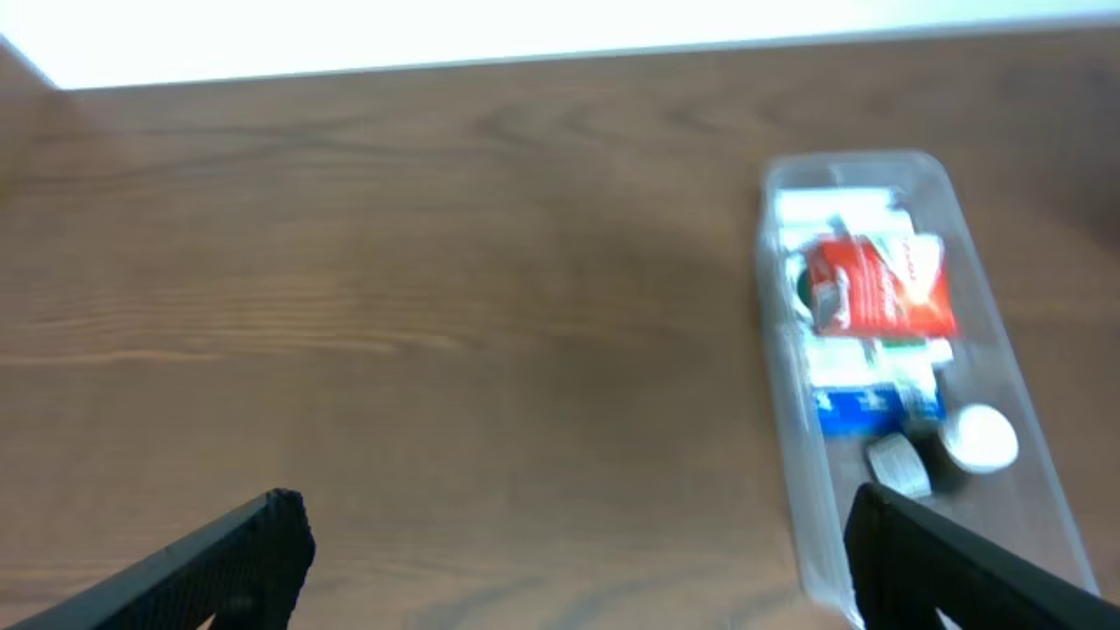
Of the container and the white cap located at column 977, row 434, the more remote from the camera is the container.
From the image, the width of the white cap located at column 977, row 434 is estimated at 0.04 meters.
